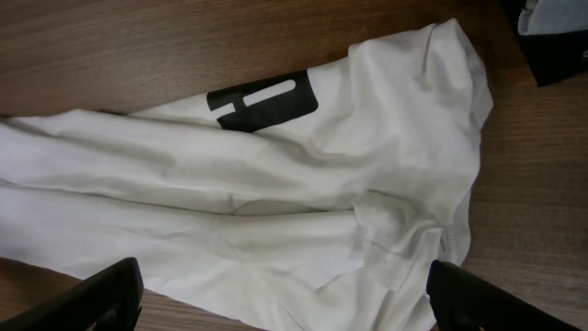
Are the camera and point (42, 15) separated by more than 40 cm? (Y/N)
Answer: N
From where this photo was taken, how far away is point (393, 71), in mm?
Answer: 177 mm
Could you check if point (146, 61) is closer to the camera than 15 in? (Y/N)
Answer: Y
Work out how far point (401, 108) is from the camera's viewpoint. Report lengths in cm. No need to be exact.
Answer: 18 cm
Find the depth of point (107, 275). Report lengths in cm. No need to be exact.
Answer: 8 cm
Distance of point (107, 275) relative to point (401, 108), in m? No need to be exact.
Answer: 0.17 m
